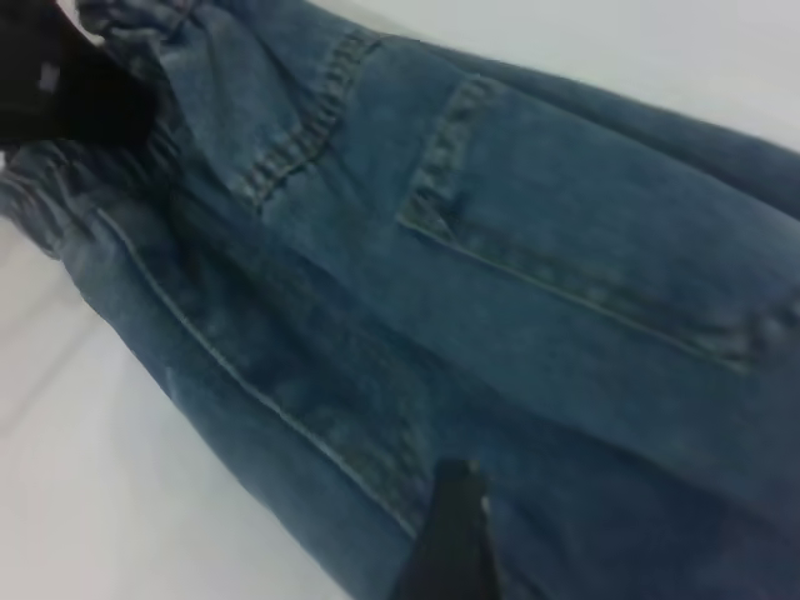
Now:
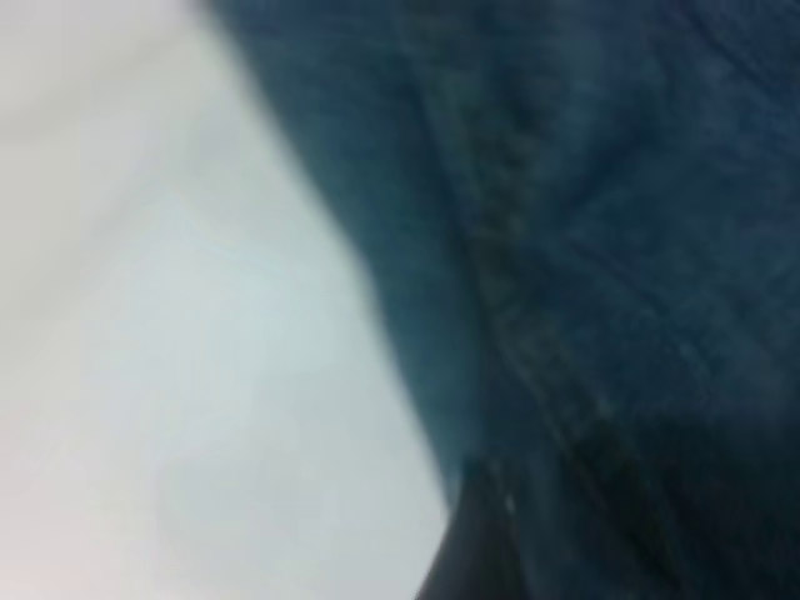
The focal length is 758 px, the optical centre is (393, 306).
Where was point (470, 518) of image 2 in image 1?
on the gripper
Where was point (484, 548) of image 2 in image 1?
on the gripper
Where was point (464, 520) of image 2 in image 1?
on the gripper
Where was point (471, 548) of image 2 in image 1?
on the gripper
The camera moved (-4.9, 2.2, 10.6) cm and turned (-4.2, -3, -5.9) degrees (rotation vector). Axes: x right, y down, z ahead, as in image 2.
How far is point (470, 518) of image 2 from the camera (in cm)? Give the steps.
In image 1: it moves with the camera, so can't triangulate
Estimated depth ≈ 10.2 cm
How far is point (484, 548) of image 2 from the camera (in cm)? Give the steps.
In image 1: it moves with the camera, so can't triangulate
Estimated depth ≈ 9.4 cm
